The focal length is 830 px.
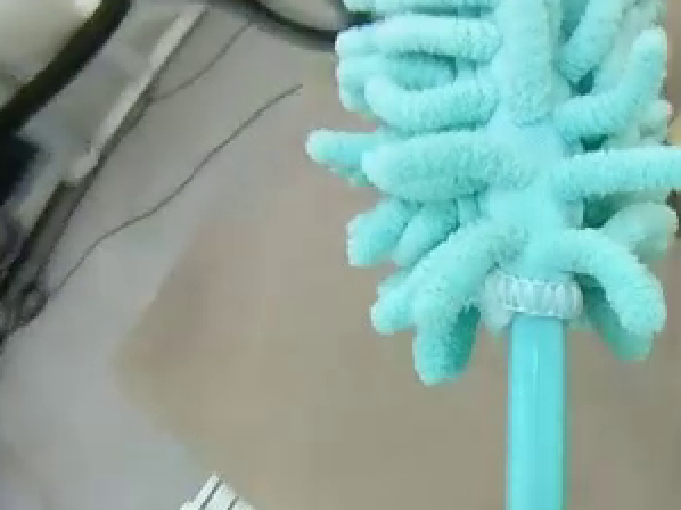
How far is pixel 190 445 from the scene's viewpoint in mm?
814

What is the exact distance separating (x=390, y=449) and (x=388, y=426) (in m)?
0.02

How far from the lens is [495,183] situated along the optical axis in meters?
0.13

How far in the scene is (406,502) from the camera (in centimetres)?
66.4

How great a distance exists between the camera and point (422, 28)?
142mm

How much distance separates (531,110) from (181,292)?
0.77 meters

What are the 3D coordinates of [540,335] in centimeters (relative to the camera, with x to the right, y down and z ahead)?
(3.2, 1.3, 13.1)

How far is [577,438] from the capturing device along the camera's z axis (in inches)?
23.55

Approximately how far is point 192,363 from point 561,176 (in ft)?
2.44

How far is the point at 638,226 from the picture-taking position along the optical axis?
0.430 feet

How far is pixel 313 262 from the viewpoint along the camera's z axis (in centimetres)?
78.7

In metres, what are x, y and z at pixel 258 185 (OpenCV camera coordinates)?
(-0.085, -0.073, 0.858)

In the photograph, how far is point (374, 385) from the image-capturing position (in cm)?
71.2

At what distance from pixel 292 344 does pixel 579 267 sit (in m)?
0.66

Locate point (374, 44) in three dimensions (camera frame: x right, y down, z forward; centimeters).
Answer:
(0.5, -3.8, 14.8)

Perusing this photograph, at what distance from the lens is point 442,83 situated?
0.468ft

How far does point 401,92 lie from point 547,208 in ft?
0.11
